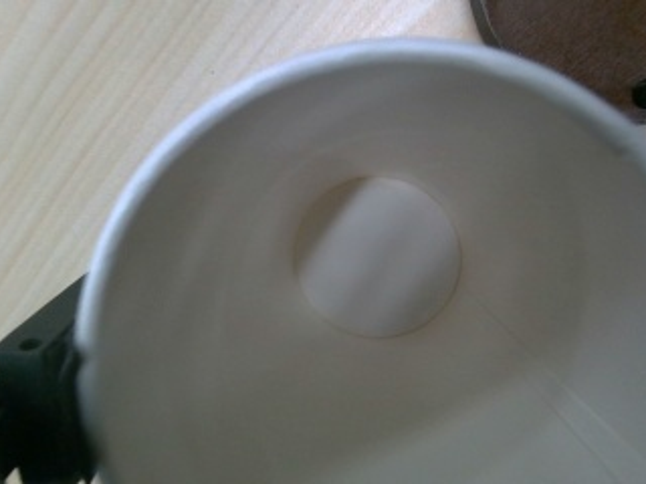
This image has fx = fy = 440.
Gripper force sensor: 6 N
Distance of the surface at (182, 97) from the lens, in cm? Around 15.9 centimeters.
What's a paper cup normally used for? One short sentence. It's used for holding drinks.
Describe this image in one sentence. A close-up view looking down into an empty white paper cup over a light wood-grain surface, with a black part at the left edge and something brown in the top right corner.
Estimate the real-world distance between the cup at (404, 303) and the surface at (5, 202). Measure in cm. Around 16.4 centimeters.
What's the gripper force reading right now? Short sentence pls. The gripper force reads 6 N.
Does the gap between the lens and the surface at (428, 317) exceed 8 centimeters? Yes.
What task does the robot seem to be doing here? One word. Grasping
distance from camera to the cup at (404, 303), in cm? Around 16.0 centimeters.
